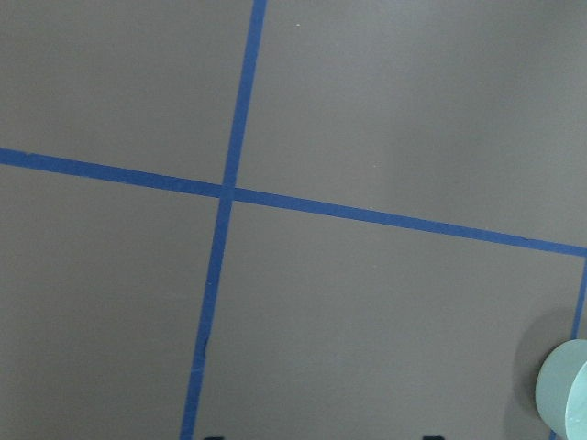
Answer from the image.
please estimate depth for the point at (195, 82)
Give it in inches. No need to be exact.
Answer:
I'd say 12 in.
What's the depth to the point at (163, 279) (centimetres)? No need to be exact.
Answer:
About 31 cm from the camera.
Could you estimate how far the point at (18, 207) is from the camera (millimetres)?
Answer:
276 mm or so.
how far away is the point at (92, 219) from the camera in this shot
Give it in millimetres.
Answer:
About 292 mm from the camera.
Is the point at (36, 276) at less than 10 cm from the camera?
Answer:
no
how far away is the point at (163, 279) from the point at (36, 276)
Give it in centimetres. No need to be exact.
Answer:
~8 cm
